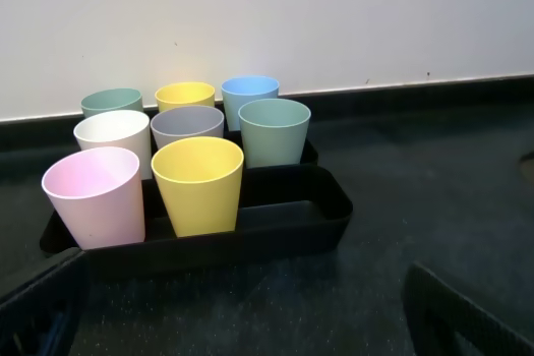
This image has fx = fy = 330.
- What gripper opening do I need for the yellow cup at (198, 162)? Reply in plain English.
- Best guess: 2.5 in.
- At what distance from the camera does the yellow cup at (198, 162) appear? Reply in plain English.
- 11.8 in or so.
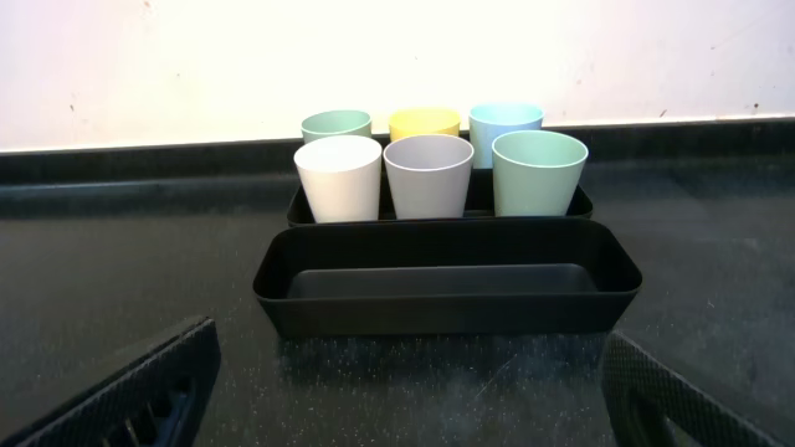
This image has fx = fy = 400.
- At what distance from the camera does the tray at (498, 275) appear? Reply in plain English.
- 13.1 in or so.
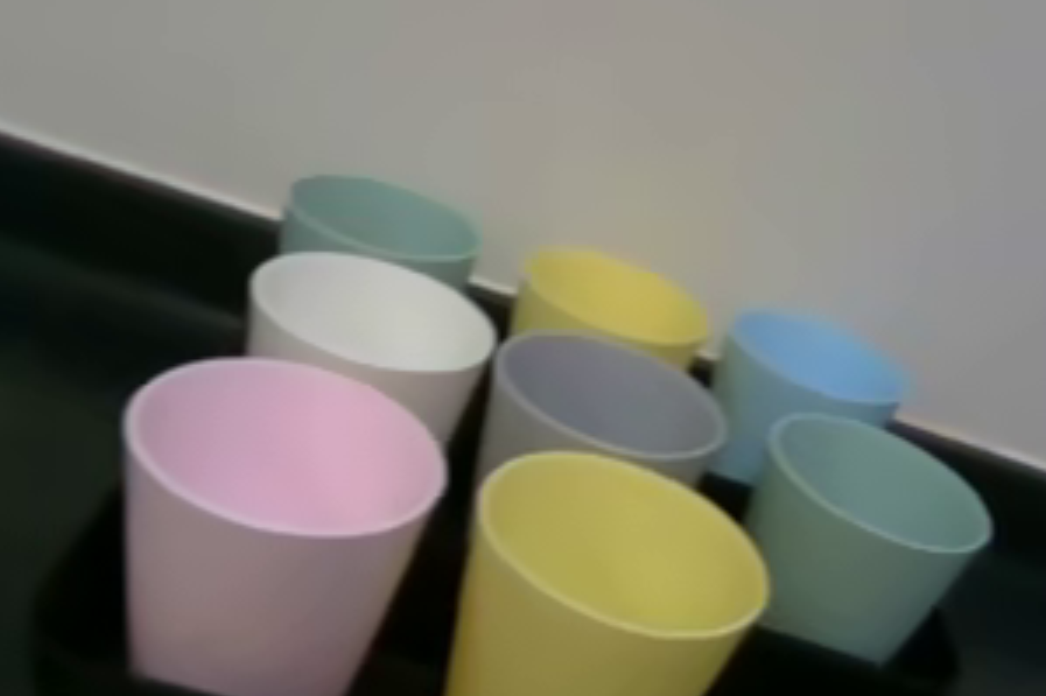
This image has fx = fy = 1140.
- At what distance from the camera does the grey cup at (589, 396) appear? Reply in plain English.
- 15.1 in or so.
